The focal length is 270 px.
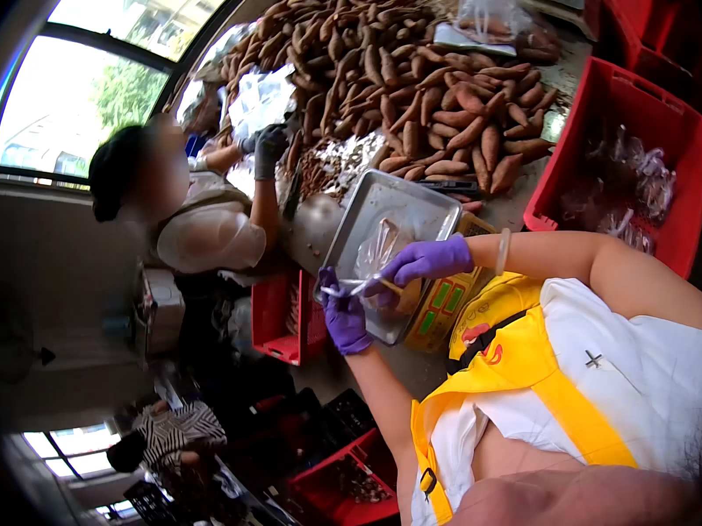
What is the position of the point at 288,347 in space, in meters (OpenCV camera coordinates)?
(-0.432, 0.576, 1.747)

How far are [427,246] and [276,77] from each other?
2.750 feet

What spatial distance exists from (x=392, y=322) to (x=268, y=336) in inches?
58.18

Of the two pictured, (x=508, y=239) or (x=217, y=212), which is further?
(x=217, y=212)

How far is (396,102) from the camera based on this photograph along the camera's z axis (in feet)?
2.040

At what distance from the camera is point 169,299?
155.5cm

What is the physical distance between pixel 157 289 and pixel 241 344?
0.747m

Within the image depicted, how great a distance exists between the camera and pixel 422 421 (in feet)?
0.799

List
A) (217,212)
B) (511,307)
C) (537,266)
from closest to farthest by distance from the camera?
(537,266) → (511,307) → (217,212)

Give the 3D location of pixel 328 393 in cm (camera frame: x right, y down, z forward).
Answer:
(-19.8, 103.7, 197.9)

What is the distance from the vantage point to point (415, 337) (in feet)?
1.915

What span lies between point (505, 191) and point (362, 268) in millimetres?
388

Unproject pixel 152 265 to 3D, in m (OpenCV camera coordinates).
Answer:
(-1.483, 0.018, 1.600)

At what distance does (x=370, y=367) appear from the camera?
45.8 cm

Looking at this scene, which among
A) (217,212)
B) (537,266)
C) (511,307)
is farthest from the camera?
(217,212)

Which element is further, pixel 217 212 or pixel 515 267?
pixel 217 212

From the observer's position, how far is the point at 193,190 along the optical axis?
65.1 centimetres

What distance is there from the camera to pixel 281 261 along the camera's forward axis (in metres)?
1.853

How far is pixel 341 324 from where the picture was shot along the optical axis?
0.485 meters

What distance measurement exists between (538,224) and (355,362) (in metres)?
0.467

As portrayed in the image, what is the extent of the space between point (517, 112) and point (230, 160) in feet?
2.795

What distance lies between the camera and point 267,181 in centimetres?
68.2

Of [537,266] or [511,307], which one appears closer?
[537,266]
